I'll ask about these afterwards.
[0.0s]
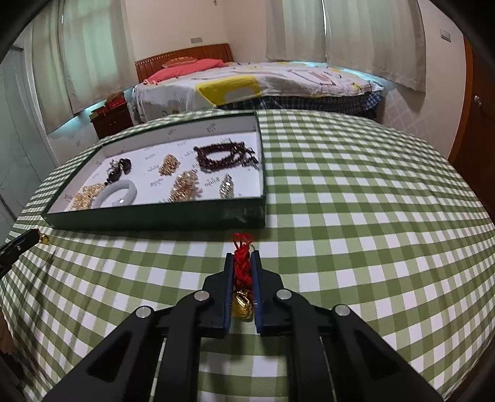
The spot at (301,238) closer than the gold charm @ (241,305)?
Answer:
no
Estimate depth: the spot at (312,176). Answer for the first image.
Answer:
0.201 m
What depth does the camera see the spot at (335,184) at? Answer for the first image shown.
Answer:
0.189 m
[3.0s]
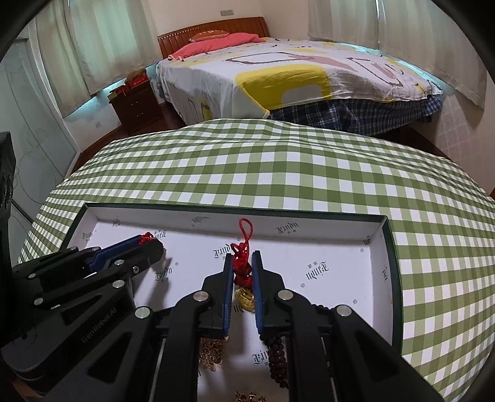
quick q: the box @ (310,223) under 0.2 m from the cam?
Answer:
yes
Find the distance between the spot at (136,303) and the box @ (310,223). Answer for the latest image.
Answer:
0.163 m
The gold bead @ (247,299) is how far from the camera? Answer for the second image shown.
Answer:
0.116 m
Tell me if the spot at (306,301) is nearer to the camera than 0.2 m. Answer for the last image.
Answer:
yes
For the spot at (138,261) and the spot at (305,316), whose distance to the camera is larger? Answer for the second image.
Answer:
the spot at (138,261)
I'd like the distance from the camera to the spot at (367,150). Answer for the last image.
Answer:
0.242 m
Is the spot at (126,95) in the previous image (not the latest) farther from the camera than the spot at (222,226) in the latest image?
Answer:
yes
